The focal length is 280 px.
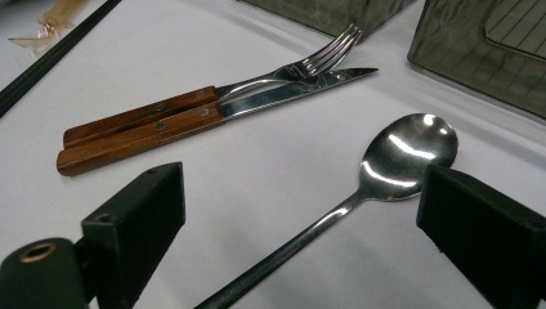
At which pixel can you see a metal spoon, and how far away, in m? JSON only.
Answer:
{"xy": [406, 155], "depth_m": 0.131}

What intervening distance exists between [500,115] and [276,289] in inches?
6.14

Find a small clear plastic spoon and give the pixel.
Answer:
(45, 26)

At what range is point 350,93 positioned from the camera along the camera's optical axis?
0.179m

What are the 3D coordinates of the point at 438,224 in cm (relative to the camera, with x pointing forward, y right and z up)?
(8.3, 5.0, -2.1)

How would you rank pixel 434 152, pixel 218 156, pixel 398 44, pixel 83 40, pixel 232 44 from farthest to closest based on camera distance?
pixel 83 40
pixel 232 44
pixel 398 44
pixel 218 156
pixel 434 152

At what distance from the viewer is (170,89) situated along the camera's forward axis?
201 mm

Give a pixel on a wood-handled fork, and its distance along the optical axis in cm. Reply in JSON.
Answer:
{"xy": [269, 80], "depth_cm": 18.9}

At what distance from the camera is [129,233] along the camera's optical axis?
6.2cm

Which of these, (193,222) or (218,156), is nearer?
(193,222)

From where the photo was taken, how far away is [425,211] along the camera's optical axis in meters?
0.089

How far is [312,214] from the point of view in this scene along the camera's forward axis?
0.134 metres

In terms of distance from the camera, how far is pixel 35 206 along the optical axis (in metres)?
0.153

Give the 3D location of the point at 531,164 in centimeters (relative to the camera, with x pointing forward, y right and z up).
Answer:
(13.8, 12.9, -0.4)

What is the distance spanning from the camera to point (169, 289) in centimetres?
12.0

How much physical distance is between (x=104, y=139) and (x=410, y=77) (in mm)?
194

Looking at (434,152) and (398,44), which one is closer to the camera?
(434,152)

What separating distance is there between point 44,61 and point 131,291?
0.864ft

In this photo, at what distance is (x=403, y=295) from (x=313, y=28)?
0.644ft

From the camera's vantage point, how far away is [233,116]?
0.171 meters
